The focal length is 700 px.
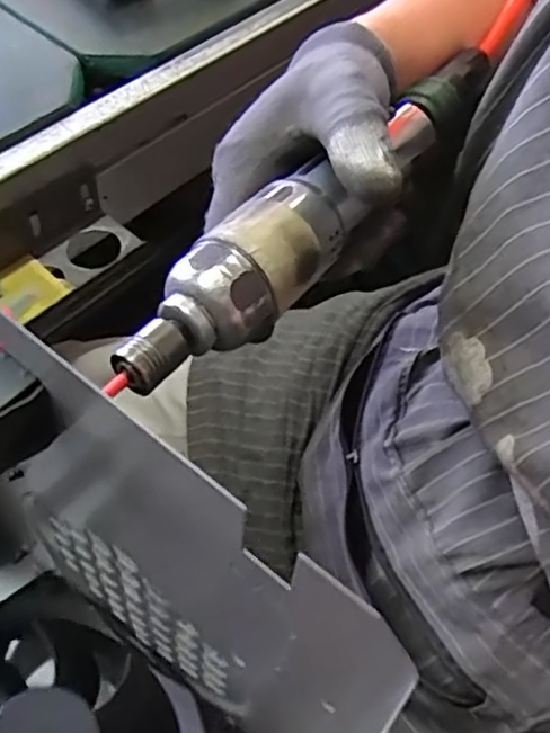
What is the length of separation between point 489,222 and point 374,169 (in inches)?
2.44

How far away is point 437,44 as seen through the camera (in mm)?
358

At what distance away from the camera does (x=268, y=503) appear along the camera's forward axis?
49.8 centimetres

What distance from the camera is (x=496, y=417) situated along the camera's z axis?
0.281m

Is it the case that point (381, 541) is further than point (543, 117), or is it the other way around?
point (381, 541)

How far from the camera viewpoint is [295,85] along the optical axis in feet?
0.927

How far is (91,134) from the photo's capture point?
47.8 cm

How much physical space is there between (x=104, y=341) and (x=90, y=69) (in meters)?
0.227

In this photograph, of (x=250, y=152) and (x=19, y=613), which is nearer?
(x=19, y=613)

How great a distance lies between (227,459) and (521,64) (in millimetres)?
331

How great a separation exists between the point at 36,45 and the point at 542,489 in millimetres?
489

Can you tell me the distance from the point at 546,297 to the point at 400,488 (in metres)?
0.146

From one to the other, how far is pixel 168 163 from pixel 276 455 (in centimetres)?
25.3

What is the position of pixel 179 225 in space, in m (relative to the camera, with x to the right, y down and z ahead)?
(-0.086, -0.128, 0.621)

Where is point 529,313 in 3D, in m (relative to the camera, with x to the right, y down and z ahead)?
(0.094, -0.020, 0.263)

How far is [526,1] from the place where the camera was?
365mm

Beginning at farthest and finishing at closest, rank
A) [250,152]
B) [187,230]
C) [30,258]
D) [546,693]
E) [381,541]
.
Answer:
[187,230]
[30,258]
[381,541]
[546,693]
[250,152]

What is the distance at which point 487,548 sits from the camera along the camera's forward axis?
33.4cm

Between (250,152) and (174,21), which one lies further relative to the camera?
(174,21)

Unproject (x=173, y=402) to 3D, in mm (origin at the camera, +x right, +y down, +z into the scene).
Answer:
(-80, 27, 552)

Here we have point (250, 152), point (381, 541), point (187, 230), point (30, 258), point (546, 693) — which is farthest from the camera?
point (187, 230)

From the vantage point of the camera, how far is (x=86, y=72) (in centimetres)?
52.0

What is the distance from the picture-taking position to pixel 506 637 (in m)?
0.331
